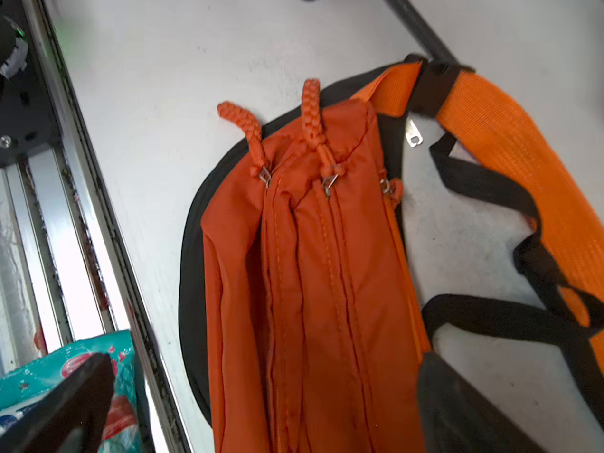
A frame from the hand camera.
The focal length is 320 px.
- Along the approach vector, what's the offset from the TCP to the fabric at (304,275)? Give it in centimetres. A rough figure will do.
- About 10 cm along the axis.
- Tell me which way, left or right, the TCP should go for the fabric at (304,275).
- Pretty sure it's right.
